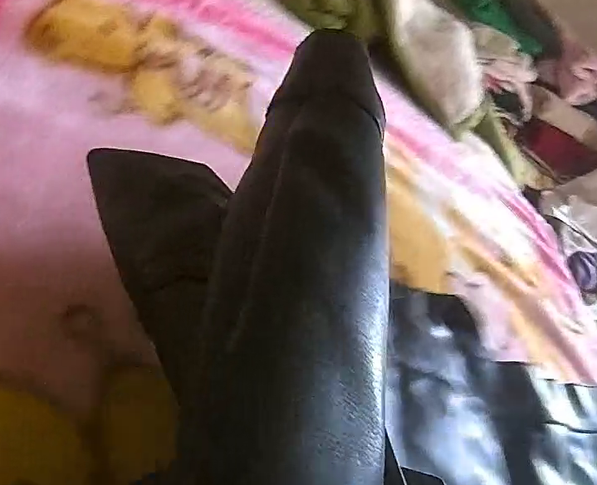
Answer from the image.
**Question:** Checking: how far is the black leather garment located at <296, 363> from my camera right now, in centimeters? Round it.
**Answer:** about 9 centimeters

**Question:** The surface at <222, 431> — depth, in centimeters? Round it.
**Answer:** about 8 centimeters

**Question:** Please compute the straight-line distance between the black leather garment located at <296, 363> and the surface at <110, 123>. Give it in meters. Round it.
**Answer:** about 0.25 meters

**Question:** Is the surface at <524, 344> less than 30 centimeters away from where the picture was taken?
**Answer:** no

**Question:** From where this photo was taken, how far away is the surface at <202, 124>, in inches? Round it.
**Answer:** about 14 inches

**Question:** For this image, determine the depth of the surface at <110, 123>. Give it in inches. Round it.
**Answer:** about 12 inches

